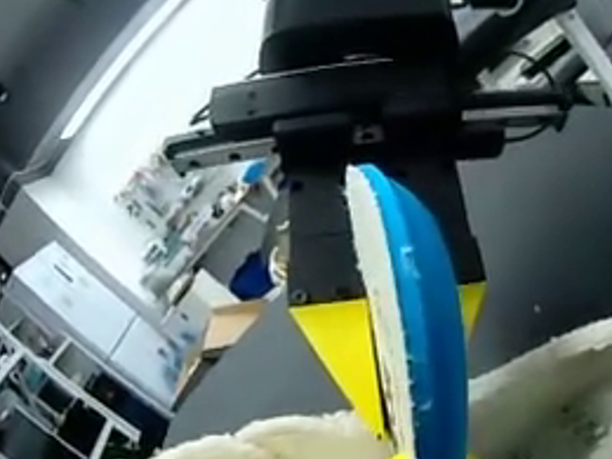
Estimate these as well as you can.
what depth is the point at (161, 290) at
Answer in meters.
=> 4.693 m
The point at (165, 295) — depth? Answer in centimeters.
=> 466.1 cm
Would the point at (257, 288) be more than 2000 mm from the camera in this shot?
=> yes
